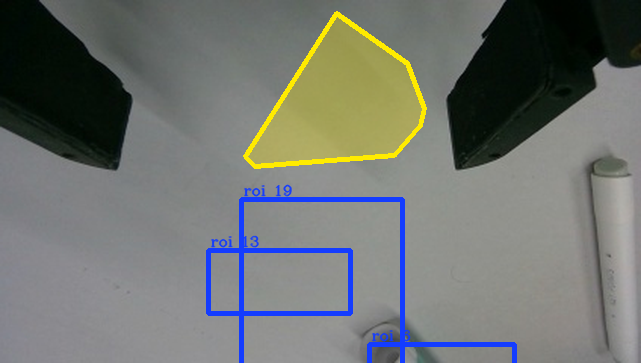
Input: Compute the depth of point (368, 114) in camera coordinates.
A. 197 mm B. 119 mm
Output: B
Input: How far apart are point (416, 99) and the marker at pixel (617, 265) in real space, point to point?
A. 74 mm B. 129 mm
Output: B
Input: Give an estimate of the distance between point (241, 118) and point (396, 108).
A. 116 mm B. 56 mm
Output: B
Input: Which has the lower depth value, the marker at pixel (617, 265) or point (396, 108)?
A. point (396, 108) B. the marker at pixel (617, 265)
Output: A
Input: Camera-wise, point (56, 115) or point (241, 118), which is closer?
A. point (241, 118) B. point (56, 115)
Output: B
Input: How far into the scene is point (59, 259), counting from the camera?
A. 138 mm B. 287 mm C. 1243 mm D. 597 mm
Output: A
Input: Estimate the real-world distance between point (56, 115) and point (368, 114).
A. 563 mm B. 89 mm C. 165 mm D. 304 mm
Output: B
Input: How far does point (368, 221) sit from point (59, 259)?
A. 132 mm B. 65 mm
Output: A
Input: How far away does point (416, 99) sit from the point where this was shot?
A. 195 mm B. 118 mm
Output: B
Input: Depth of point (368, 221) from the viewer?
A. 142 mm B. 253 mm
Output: A
